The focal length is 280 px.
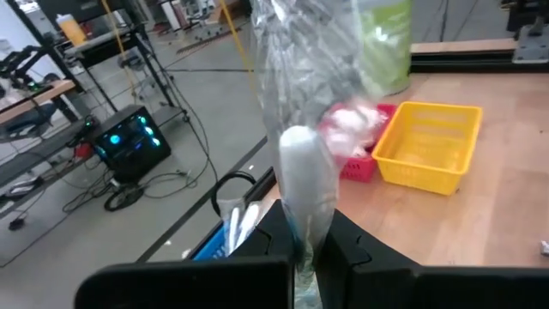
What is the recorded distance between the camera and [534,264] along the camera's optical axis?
279 millimetres

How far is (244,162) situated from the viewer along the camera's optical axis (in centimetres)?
209.2

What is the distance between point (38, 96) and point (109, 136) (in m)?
0.497

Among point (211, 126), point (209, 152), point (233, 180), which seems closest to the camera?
point (233, 180)

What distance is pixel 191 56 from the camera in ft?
16.898

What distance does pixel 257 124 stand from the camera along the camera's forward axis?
2.515 m

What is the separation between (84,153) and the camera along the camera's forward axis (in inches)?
89.66

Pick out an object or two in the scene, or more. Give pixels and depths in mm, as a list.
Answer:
- wrapped toothbrush (302, 185): 72 mm

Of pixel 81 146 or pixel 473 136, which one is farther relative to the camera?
pixel 81 146

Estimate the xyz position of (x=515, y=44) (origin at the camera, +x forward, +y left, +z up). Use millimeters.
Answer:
(597, -520, 245)

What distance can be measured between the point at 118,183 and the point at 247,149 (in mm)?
1091

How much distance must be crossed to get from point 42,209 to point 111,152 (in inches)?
35.37

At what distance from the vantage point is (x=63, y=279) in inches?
64.65

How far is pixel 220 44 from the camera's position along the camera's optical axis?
5.369m

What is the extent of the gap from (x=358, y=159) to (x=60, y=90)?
2.396 m

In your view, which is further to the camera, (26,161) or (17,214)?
(17,214)

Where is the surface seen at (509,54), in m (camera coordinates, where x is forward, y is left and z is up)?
(0.568, -0.482, 0.212)

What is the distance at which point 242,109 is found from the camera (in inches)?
112.14
